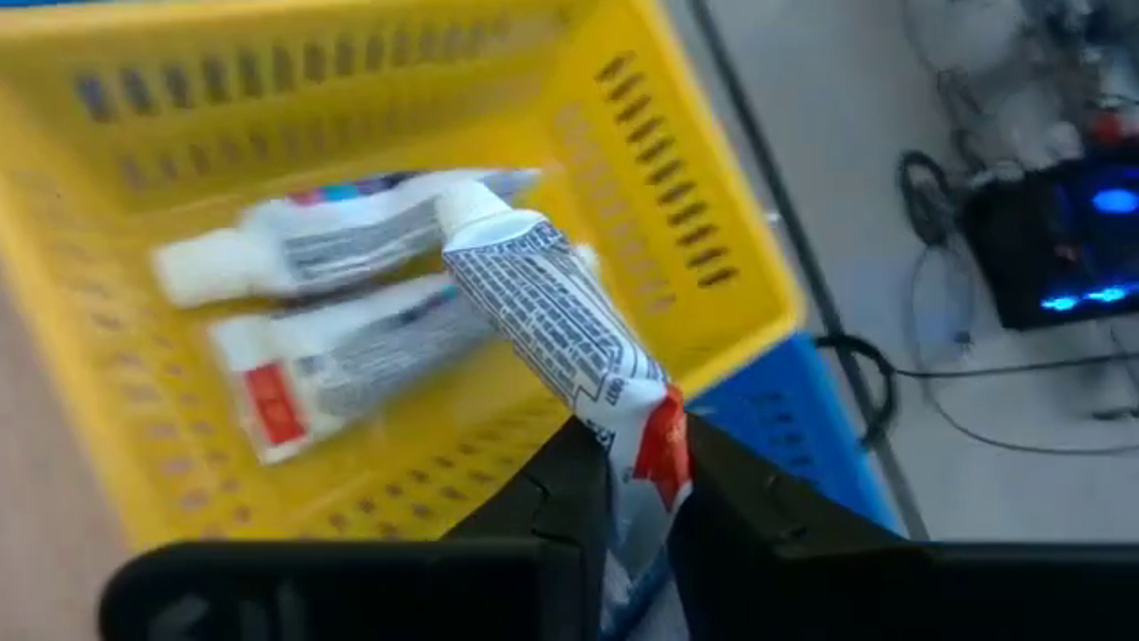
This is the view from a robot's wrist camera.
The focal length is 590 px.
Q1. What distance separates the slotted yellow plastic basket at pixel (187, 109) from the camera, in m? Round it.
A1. Approximately 0.12 meters

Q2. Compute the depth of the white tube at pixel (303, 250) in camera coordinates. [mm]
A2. Approximately 144 millimeters

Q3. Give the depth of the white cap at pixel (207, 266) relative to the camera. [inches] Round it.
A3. Approximately 5 inches

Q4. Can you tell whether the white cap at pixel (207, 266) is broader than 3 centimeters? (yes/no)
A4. No

